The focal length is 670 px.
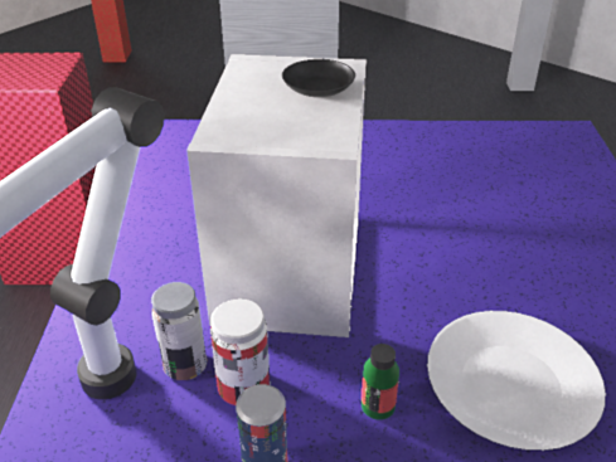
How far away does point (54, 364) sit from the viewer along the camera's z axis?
945 millimetres

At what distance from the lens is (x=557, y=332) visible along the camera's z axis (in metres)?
0.957

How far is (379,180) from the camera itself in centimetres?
128.5

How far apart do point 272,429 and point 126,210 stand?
0.620 meters

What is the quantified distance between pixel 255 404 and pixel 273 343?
0.800 ft

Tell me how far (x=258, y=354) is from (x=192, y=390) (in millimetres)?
134

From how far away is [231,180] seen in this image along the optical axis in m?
0.827

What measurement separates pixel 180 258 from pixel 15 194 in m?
0.466

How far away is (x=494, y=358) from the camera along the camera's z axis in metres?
0.946

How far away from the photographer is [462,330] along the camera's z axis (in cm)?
96.7

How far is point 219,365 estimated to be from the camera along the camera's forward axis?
0.849 metres

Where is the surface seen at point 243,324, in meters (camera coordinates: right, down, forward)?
(-0.078, 0.112, 0.821)

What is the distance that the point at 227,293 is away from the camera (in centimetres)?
95.2

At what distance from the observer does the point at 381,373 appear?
0.826 metres

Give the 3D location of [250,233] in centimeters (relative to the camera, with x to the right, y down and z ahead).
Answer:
(-7.6, 0.3, 87.7)

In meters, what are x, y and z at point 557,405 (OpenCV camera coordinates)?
(0.321, 0.225, 0.885)
